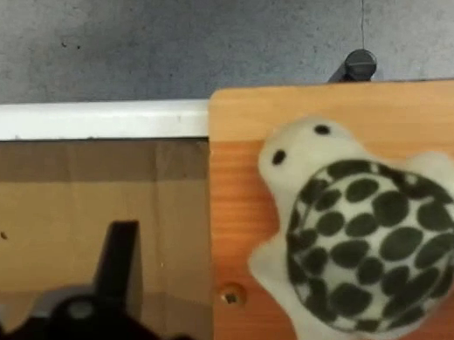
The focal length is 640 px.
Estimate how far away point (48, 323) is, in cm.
11.1
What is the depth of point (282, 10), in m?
0.769
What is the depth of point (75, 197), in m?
0.304
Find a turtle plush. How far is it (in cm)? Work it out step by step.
Pixel: (374, 247)
Opposite edges: (293, 123), (421, 323)
Size in pixels = sqrt((421 - 293)**2 + (323 - 123)**2) = 237 px
Physical size ~ 6.6 cm
Distance from the camera = focal length * physical size / size in pixels = 640 * 6.6 / 237 = 17.8 cm
